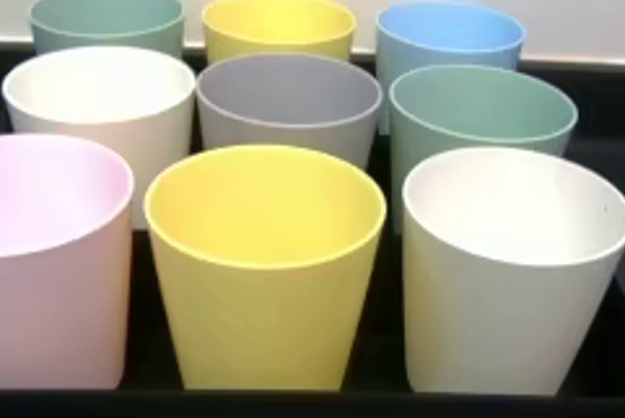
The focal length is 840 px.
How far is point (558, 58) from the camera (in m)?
0.499
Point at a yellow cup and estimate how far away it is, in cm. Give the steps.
Pixel: (263, 211)
Edges: (265, 146), (265, 388)
Apparent size = 388 - 146 = 242 px
Actual size ≈ 8.2 cm
Depth = focal length · actual size / apparent size = 840 · 8.2 / 242 = 28.5 cm
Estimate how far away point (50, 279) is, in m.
0.249
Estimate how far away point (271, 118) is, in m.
0.386
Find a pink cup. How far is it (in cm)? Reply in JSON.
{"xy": [3, 211], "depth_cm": 29.0}
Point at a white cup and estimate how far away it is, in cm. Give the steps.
Pixel: (517, 219)
Edges: (517, 149), (517, 393)
Apparent size = 393 - 149 = 244 px
Actual size ≈ 8.5 cm
Depth = focal length · actual size / apparent size = 840 · 8.5 / 244 = 29.3 cm
